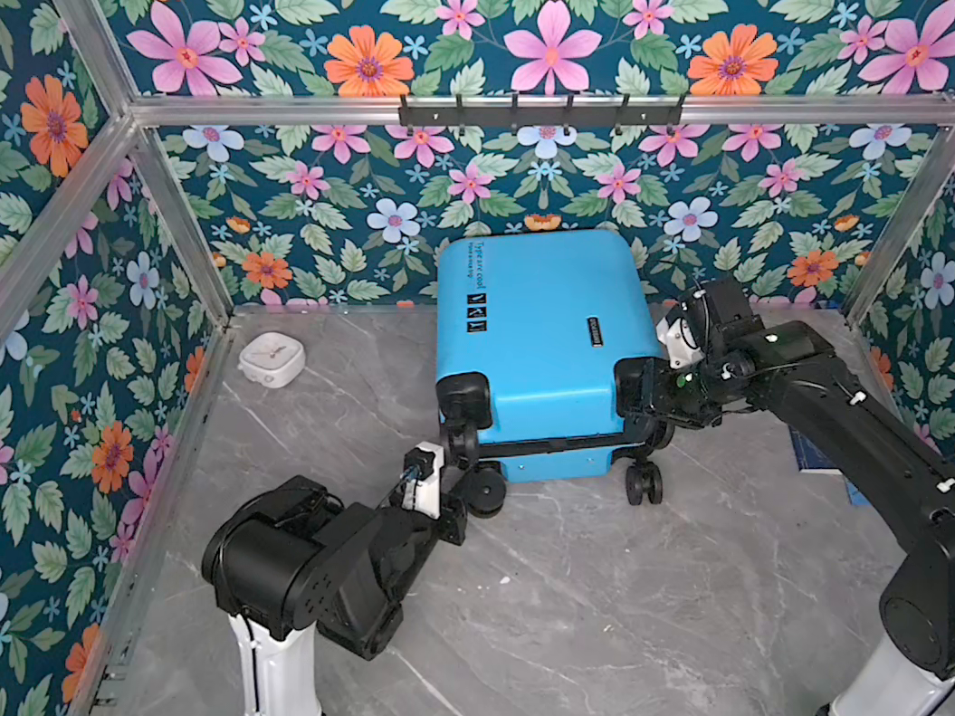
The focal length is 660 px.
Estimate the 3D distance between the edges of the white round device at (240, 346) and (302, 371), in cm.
12.0
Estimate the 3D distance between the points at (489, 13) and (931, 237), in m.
0.77
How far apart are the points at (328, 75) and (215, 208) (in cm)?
32.0
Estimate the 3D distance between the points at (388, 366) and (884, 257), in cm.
87.3
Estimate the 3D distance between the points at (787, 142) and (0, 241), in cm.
104.6
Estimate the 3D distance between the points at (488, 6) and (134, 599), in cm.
92.6
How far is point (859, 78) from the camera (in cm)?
92.9
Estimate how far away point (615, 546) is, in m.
0.94
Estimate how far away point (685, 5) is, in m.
0.85
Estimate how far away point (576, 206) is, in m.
1.09
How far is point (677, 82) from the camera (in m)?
0.93
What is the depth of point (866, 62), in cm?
90.7
